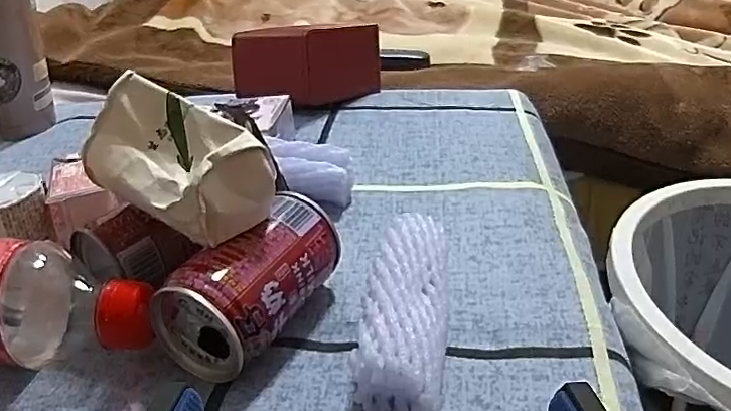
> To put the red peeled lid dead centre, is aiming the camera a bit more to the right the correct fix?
no
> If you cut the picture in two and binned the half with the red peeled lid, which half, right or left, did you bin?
left
